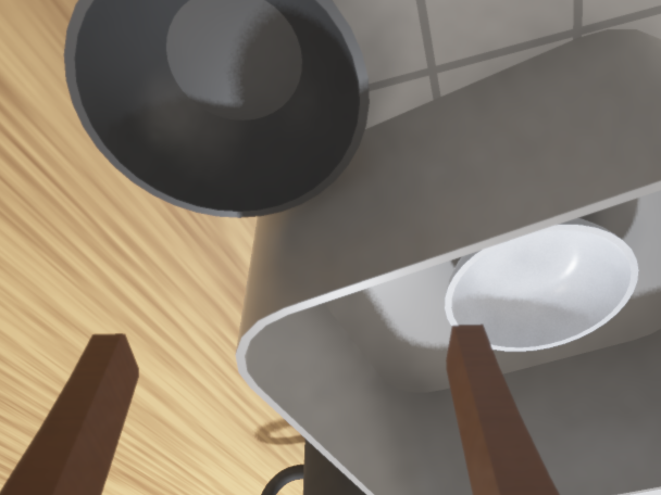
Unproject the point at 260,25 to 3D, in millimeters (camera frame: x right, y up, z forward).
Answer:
(-24, 76, 180)

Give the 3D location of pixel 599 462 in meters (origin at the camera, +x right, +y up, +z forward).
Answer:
(0.137, -0.110, 0.268)

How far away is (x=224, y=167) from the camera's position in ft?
0.665

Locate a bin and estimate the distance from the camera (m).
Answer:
[458, 202], 0.157 m

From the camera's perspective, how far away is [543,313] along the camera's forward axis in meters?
0.267

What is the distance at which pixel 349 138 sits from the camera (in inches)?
6.92

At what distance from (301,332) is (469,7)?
149 millimetres

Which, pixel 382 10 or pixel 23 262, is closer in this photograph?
pixel 382 10

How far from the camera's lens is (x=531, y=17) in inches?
7.18

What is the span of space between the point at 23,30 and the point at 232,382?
226 mm

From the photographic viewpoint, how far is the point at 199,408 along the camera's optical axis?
1.175 feet

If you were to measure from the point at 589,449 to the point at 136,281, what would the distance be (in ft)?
0.825

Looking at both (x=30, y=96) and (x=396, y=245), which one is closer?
(x=396, y=245)

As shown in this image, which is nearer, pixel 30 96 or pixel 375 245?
pixel 375 245

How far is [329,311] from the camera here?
0.284 meters

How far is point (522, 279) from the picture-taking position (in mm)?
262

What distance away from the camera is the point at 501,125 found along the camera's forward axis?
0.173 metres

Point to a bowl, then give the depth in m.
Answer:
(219, 90), 0.196 m

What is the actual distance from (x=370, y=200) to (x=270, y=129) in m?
0.054
